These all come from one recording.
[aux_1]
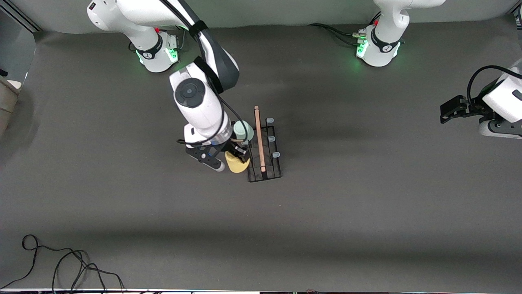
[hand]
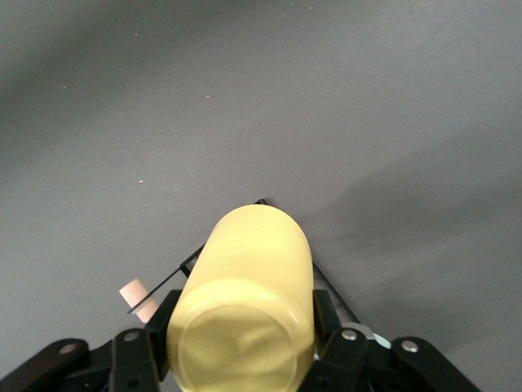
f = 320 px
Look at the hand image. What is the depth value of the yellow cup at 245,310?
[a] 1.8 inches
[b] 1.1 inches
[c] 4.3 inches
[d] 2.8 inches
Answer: [c]
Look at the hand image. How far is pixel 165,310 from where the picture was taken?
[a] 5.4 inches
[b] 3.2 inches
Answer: [a]
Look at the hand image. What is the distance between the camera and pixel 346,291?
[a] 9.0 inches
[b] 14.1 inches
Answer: [b]
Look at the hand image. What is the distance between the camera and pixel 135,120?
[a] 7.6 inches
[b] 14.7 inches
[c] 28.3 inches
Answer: [b]
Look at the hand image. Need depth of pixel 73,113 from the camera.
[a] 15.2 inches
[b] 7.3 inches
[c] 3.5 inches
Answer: [a]
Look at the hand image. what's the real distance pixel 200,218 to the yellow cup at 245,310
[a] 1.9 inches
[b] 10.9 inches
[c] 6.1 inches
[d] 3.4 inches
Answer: [b]
